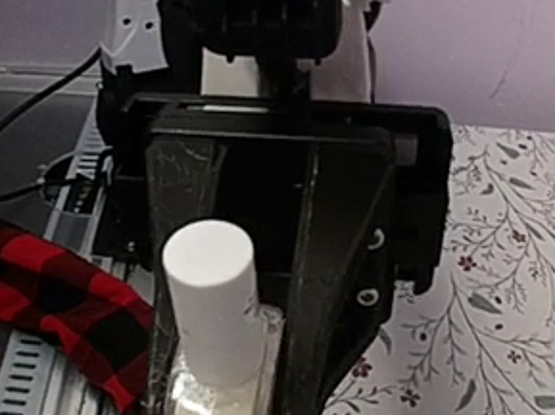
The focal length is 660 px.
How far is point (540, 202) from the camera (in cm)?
66.6
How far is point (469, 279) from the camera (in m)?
0.567
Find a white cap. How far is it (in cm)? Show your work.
Location: (206, 256)
Edge pixels: (176, 309), (257, 297)
Apparent size = √((257 − 176)² + (309 − 297)²) = 82 px
Physical size ≈ 1.4 cm
Depth = focal length × physical size / apparent size = 660 × 1.4 / 82 = 11.3 cm
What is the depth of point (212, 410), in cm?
12.0
